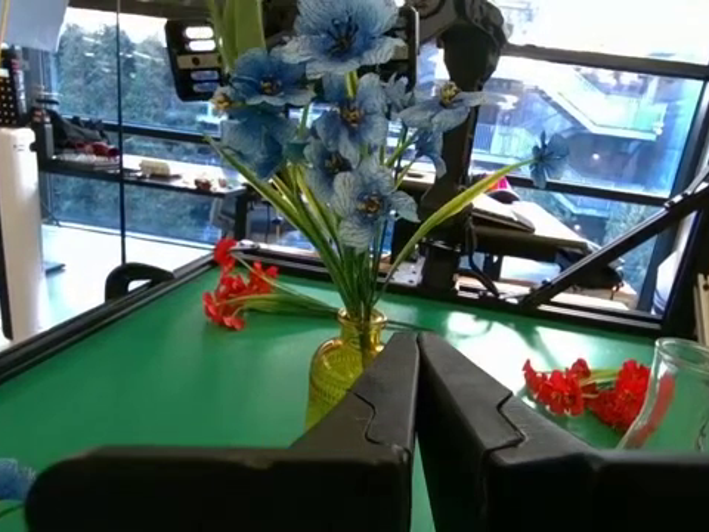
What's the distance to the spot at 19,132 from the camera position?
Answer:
1.99 m
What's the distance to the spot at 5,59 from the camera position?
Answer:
2.06 m
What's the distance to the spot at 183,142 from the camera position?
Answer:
3.54 m
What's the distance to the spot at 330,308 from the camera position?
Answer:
0.67 m
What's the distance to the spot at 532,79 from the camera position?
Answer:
3.35 m
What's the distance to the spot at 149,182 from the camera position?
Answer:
2.20 m
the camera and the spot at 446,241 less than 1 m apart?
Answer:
yes
